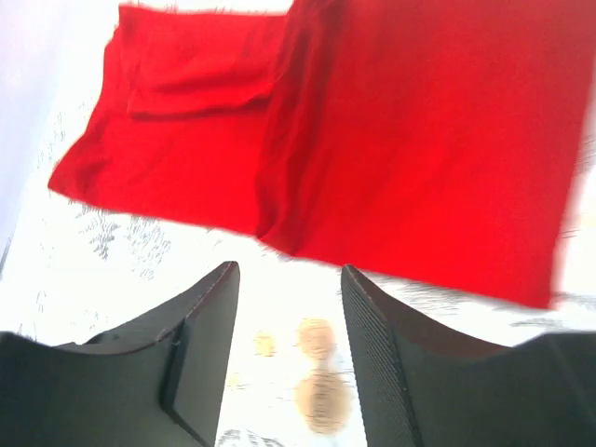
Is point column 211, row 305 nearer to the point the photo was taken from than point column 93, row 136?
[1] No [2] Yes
2
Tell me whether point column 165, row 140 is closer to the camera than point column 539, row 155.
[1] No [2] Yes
1
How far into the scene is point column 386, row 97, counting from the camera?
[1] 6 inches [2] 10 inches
2
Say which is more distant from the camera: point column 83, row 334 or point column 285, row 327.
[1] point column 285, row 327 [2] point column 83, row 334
2
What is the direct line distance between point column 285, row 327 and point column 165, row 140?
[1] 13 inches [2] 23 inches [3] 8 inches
3
